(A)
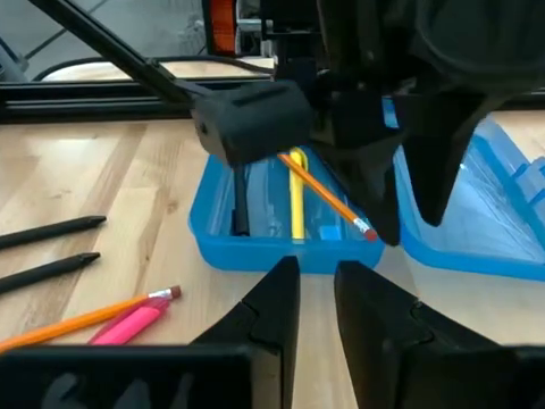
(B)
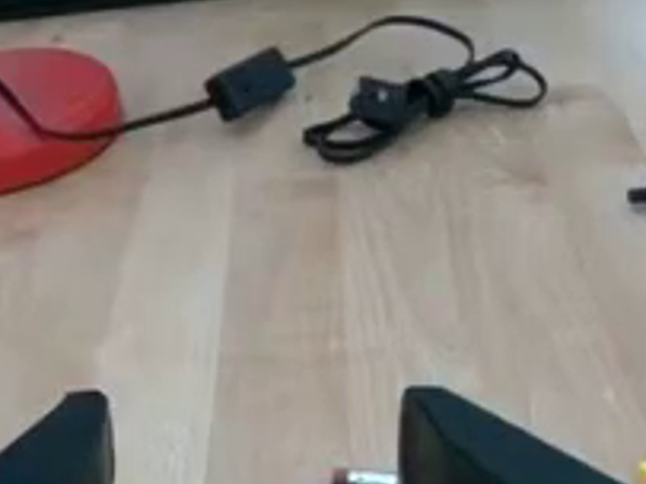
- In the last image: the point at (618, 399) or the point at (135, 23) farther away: the point at (135, 23)
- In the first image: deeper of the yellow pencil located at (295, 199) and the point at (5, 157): the point at (5, 157)
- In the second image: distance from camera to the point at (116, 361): 0.397m
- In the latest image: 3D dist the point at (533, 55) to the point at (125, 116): 0.234m
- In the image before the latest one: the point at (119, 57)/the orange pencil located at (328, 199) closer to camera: the orange pencil located at (328, 199)
